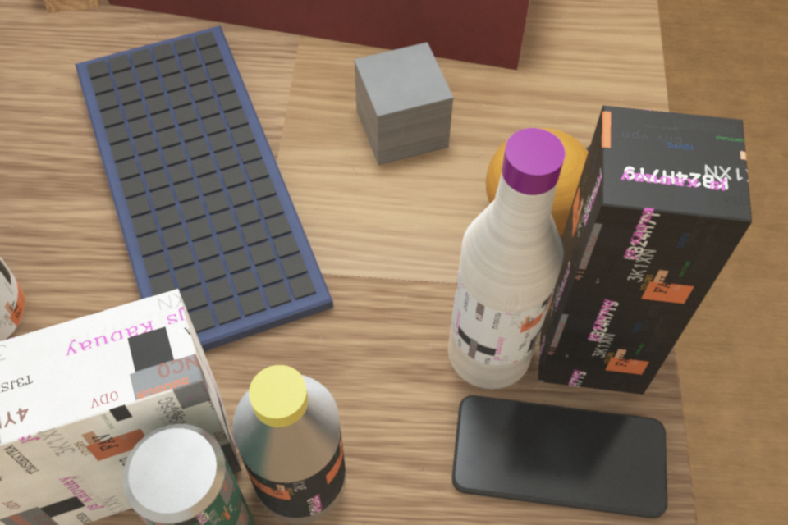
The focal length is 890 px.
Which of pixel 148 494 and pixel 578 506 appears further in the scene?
pixel 578 506

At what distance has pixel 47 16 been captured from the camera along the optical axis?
81.7cm

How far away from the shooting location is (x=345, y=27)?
78.6cm

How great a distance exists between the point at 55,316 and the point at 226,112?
0.705ft

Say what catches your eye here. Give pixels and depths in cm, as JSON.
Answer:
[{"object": "box", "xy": [643, 244], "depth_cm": 47.0}, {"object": "can", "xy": [183, 480], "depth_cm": 45.8}]

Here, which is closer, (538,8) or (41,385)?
(41,385)

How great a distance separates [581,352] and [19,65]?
547mm

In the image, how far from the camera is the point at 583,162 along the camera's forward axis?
0.65m

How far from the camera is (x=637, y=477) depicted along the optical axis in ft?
1.93

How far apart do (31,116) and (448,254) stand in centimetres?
37.5

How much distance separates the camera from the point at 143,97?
0.75 meters

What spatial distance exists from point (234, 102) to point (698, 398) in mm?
1137

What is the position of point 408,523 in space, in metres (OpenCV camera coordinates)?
(0.009, 0.170, 0.580)

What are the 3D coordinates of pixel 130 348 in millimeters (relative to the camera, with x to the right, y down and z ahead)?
(-141, 46, 479)

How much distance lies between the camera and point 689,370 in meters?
1.61

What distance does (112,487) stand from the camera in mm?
545

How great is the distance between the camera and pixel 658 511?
0.58 metres
